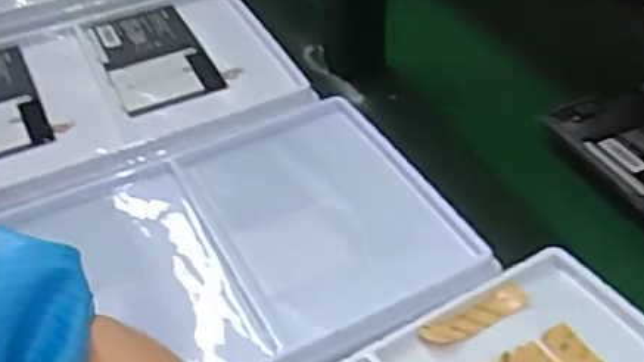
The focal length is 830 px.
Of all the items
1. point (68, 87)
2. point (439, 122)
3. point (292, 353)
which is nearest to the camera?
point (292, 353)

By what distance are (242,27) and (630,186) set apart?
1.387 feet

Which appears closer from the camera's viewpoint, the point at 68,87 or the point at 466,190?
the point at 466,190

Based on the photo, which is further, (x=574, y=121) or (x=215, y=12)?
(x=215, y=12)

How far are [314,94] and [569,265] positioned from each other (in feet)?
0.940

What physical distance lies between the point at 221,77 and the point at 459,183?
0.808ft

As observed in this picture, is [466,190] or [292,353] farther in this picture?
[466,190]

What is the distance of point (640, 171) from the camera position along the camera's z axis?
0.631 m

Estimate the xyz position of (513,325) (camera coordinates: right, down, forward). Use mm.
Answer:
(125, 95, 531)

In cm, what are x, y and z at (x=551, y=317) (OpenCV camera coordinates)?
(15.0, 8.9, 53.0)

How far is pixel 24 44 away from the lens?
2.785 ft

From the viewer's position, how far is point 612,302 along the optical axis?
52.4 cm

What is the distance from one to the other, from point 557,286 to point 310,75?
34.2 centimetres

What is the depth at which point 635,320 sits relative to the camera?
0.509 metres

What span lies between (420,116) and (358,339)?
0.263 metres

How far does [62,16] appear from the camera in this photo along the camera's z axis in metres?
0.908

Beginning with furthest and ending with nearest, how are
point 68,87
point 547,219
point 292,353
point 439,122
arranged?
point 68,87
point 439,122
point 547,219
point 292,353

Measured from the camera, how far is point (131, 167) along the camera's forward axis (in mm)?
700

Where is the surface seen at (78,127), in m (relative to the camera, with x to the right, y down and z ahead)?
(-0.213, -0.047, 0.747)

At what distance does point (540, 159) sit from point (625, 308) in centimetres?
16.9

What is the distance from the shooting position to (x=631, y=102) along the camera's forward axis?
71.9 cm

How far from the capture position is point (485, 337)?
0.526 meters

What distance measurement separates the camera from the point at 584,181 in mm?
634
